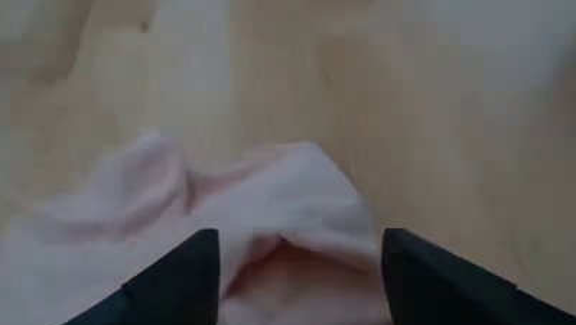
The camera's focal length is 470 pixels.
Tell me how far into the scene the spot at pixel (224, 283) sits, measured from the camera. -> It's roughly 15cm from the lens.
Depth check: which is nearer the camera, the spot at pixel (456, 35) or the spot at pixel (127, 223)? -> The spot at pixel (127, 223) sits closer.
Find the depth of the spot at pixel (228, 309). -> Its depth is about 15cm.
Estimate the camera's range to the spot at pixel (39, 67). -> That's 27cm.
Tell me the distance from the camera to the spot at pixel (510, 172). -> It's 19cm away.
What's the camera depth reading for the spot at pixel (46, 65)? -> The camera is 27cm from the spot at pixel (46, 65).
